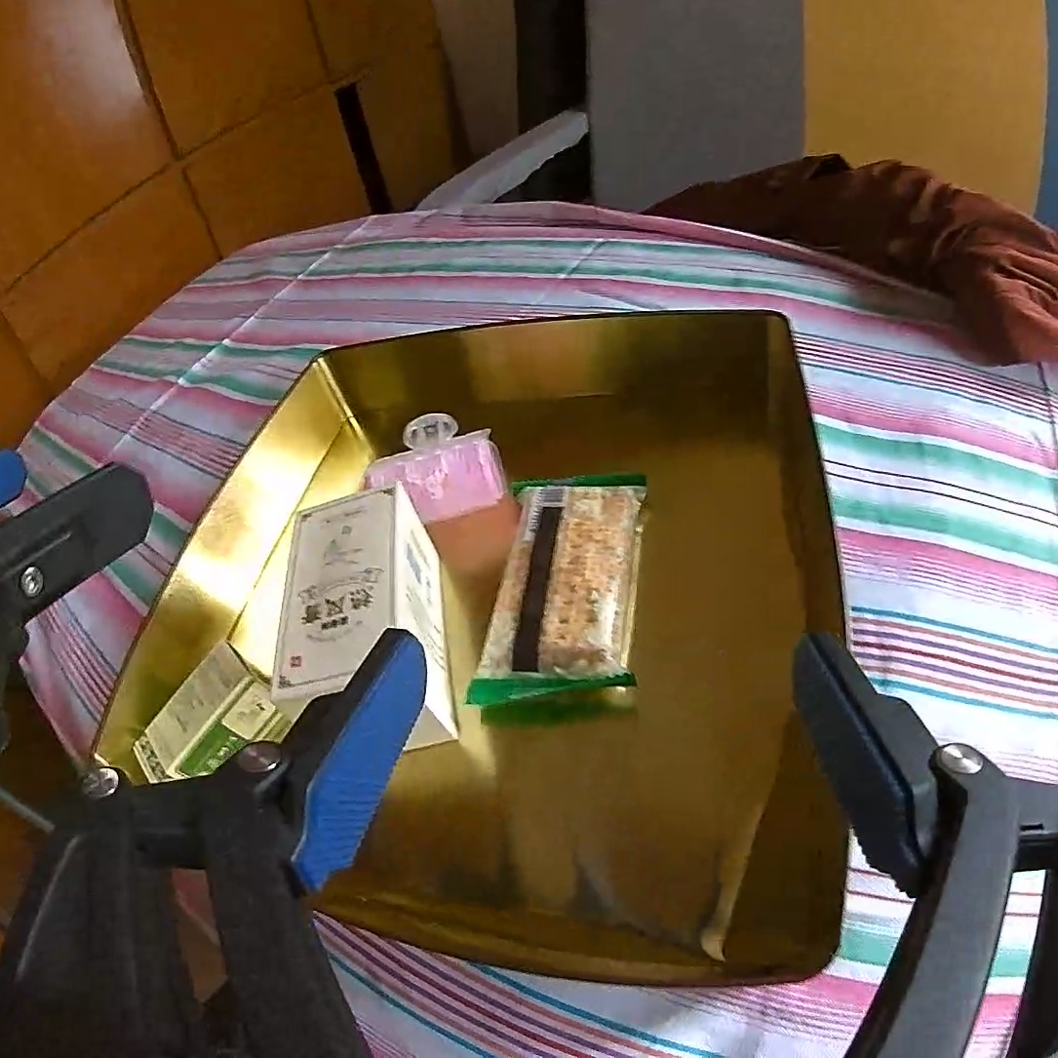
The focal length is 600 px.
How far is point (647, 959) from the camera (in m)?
0.145
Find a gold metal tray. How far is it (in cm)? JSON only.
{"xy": [720, 893], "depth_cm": 15.9}
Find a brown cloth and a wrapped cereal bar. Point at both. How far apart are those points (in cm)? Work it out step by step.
Brown cloth: at (1041, 259), depth ≈ 30.1 cm
Wrapped cereal bar: at (568, 591), depth ≈ 22.4 cm
Difference across the image ≈ 35.4 cm
Depth difference = 30.1 - 22.4 = 7.7 cm
Distance = √(difference across the image² + depth difference²) = √(35.4² + 7.7²) = 36.2 cm
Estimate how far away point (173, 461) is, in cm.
37.5
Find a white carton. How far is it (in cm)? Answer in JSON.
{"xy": [359, 601], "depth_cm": 19.3}
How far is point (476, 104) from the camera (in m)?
1.261
